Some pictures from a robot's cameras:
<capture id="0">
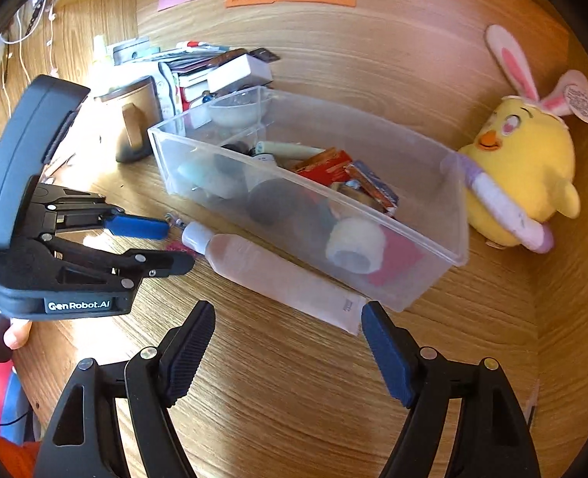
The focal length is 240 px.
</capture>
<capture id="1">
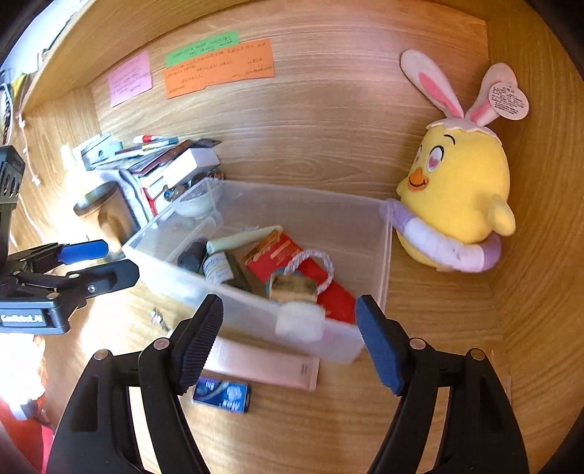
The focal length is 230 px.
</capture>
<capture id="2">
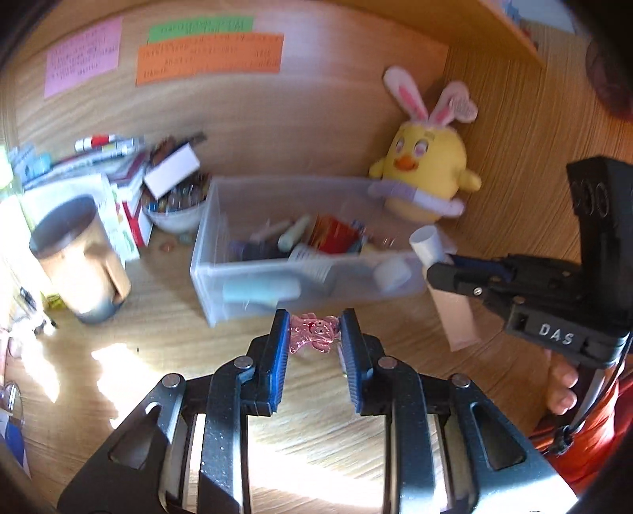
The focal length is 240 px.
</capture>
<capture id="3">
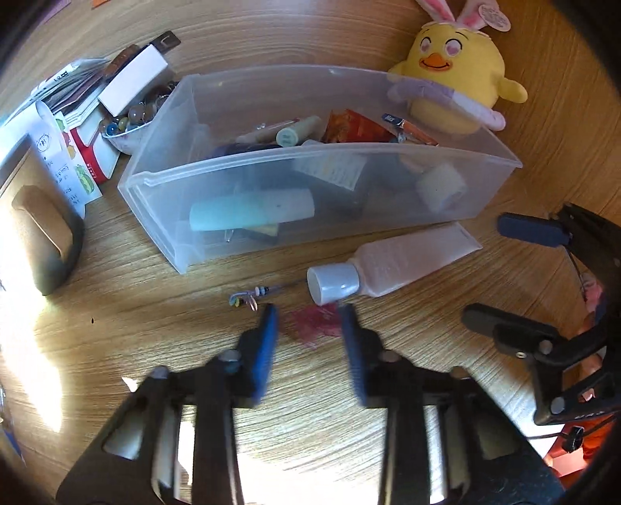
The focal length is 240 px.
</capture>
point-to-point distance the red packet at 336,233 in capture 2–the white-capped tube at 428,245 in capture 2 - 14.9 centimetres.
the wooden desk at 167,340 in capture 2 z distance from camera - 19.3 centimetres.
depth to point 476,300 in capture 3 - 14.1 centimetres.
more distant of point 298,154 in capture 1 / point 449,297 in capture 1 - Point 298,154 in capture 1.
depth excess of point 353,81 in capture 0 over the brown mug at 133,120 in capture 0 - 7.1 centimetres.
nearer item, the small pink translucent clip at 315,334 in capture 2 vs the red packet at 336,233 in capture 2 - The small pink translucent clip.
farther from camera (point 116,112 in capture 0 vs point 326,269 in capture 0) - Point 116,112 in capture 0.
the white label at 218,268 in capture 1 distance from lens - 21.4 centimetres.
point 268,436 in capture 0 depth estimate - 10.0 centimetres.
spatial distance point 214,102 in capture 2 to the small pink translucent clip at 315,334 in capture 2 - 33.4 centimetres.
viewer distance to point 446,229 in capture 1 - 17.6 centimetres.
